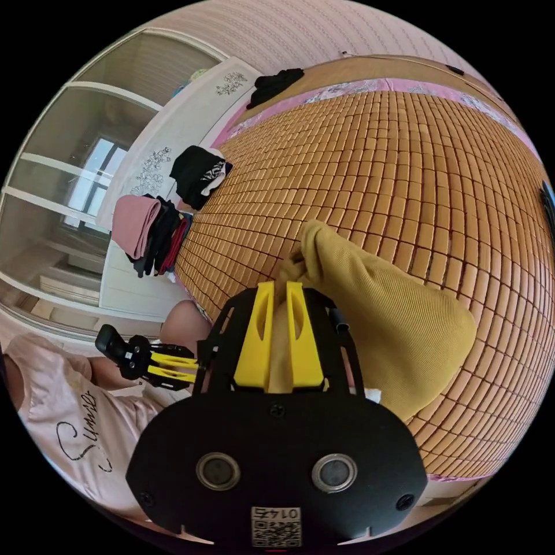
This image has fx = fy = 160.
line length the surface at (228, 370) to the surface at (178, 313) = 536 mm
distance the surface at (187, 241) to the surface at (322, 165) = 634 mm
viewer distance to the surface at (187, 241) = 657 mm
